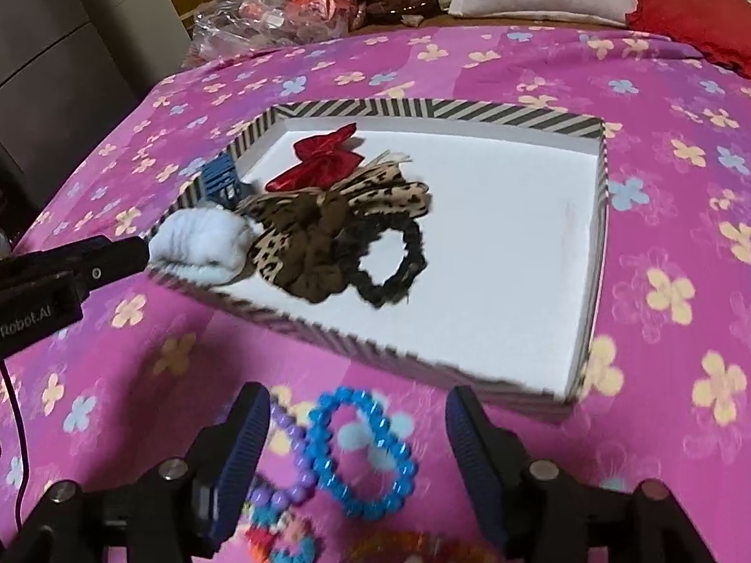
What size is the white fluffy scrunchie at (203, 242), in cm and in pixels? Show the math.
Physical size ≈ 6.3 cm
Edges: (184, 280), (219, 205)
Apparent size = √((219 - 184)² + (280 - 205)²) = 83 px
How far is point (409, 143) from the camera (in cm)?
33.5
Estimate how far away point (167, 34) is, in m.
1.238
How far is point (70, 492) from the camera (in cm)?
6.3
